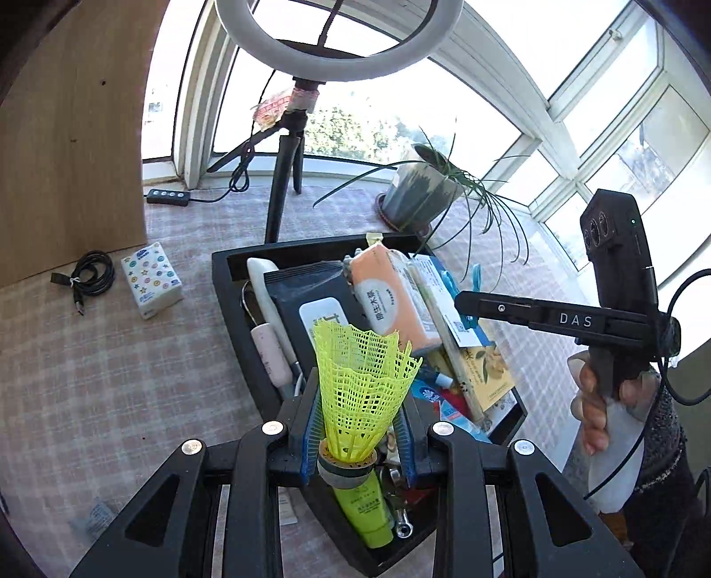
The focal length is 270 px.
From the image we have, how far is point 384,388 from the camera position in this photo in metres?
0.09

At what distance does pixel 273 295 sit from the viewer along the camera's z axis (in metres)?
0.22

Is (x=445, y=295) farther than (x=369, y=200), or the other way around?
(x=369, y=200)

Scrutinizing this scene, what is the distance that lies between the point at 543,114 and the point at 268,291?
0.89 metres

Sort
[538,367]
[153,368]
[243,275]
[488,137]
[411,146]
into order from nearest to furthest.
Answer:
[153,368]
[243,275]
[411,146]
[538,367]
[488,137]

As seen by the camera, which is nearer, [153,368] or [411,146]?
[153,368]

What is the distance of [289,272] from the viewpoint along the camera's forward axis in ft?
0.78

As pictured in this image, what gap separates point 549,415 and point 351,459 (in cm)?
52.6

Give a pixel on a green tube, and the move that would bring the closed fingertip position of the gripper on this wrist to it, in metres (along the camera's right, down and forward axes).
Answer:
(362, 507), offset (0.003, 0.132, 0.046)

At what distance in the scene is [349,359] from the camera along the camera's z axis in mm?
107

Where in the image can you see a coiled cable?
(91, 278)

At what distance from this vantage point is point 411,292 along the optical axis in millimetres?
248

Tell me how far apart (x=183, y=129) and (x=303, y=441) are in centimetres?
40.5

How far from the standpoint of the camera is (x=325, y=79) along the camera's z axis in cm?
22.0

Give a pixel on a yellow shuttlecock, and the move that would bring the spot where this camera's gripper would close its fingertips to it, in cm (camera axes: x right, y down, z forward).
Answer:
(362, 387), offset (0.1, -0.6, -4.3)

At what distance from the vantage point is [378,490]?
191 mm

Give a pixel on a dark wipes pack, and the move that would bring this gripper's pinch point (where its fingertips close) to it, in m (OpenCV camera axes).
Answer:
(311, 303), offset (-0.040, -0.033, 0.098)

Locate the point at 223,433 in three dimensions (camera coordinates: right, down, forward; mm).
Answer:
(-122, 119, 205)

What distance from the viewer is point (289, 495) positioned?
197 mm

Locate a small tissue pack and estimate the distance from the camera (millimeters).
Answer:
[151,278], 219 millimeters

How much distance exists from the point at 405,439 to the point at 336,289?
180 millimetres

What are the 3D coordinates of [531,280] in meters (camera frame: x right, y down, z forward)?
(0.506, -0.058, 0.691)

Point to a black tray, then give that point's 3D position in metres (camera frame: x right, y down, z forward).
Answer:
(225,262), at (-0.132, -0.037, 0.247)
